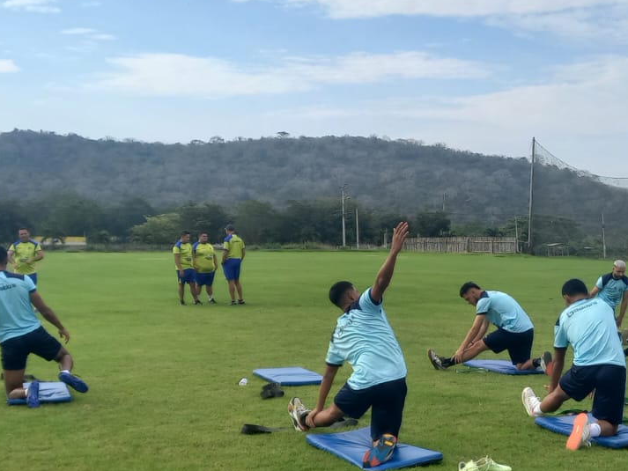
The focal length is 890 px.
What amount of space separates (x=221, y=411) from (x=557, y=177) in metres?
49.2

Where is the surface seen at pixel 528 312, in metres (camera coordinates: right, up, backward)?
(4.85, -1.76, -19.54)

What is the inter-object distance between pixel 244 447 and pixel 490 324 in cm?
550

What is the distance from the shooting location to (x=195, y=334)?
16249 mm

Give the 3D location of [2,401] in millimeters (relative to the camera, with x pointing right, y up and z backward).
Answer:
(-3336, -1814, -10111)

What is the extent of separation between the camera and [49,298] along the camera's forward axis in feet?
80.2

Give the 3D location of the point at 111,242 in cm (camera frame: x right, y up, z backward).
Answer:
(-1629, -64, -7533)

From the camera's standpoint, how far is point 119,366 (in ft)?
41.5

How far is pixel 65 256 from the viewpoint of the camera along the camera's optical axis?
55.6 meters

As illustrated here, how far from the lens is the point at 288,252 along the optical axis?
64.8 m

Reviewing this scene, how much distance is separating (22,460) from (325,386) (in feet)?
8.25

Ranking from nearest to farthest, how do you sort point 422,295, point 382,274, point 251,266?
point 382,274 < point 422,295 < point 251,266

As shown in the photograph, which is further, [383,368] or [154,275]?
[154,275]

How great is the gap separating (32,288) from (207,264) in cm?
1174

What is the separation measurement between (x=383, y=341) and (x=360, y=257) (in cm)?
4574

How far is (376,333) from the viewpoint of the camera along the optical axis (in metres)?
7.64

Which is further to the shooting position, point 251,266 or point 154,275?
point 251,266

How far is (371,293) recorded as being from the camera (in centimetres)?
769

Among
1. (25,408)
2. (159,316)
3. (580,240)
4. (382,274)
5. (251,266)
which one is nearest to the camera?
(382,274)

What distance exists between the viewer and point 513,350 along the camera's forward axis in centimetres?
1140

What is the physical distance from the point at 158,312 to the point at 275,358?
297 inches

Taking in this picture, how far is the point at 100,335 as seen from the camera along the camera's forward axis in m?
16.2

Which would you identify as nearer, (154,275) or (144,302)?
(144,302)
